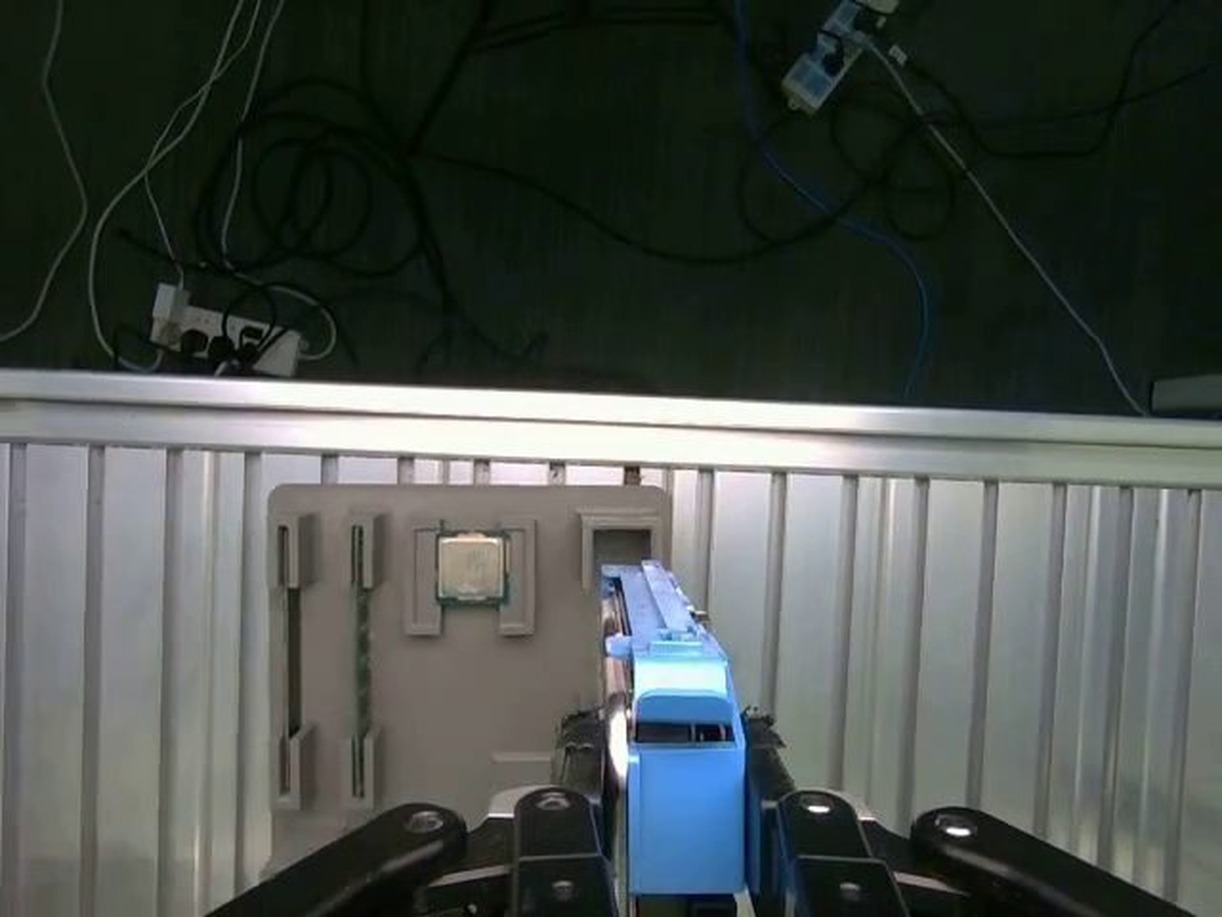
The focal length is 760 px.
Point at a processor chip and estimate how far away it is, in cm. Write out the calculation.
Position in the image: (468, 554)
Edges: (471, 533), (471, 602)
Span in pixels = 602 - 533 = 69 px
Physical span ~ 3.5 cm
Depth = focal length * physical span / span in pixels = 760 * 3.5 / 69 = 38.6 cm
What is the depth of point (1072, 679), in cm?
42.0
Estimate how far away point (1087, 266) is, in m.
1.265
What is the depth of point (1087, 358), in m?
1.271
